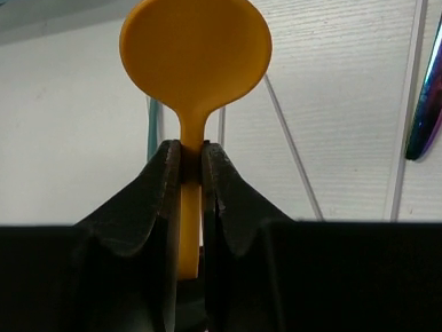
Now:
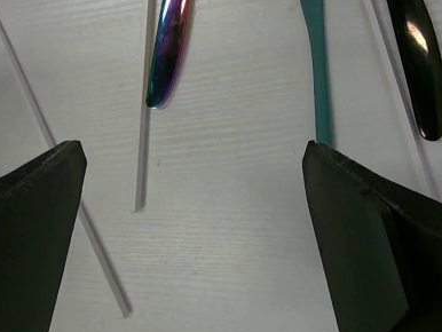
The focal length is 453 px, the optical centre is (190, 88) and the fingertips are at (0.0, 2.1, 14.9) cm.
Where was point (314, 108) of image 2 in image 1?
out of view
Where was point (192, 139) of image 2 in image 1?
out of view
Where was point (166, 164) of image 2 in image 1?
[418, 213]
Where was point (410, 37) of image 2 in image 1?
out of view
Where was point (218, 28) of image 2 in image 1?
out of view
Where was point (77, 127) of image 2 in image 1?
[330, 170]
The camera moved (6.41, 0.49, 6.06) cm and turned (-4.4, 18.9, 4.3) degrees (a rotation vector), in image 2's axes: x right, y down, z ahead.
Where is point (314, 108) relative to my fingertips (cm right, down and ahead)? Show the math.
Match in image 1: out of view, so can't triangulate
Depth by eye: about 23.5 cm
Right of the camera = (x - centre x) * depth / focal length = (314 - 190) * 23.5 / 453 = 6.4 cm
Down from the camera = (y - centre y) * depth / focal length = (108 - 88) * 23.5 / 453 = 1.0 cm
Offset = (right, down, depth) - fingertips = (6.4, 1.0, 23.5) - (0.0, 2.1, 14.9) = (6.4, -1.1, 8.6) cm
If I closed now, would that point be between the fingertips? no
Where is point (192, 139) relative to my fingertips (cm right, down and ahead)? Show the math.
Match in image 1: out of view, so can't triangulate
Depth by eye: about 25.9 cm
Right of the camera = (x - centre x) * depth / focal length = (192 - 190) * 25.9 / 453 = 0.1 cm
Down from the camera = (y - centre y) * depth / focal length = (139 - 88) * 25.9 / 453 = 2.9 cm
Offset = (right, down, depth) - fingertips = (0.1, 2.9, 25.9) - (0.0, 2.1, 14.9) = (0.1, 0.8, 11.0) cm
If I closed now, would that point be between the fingertips? no
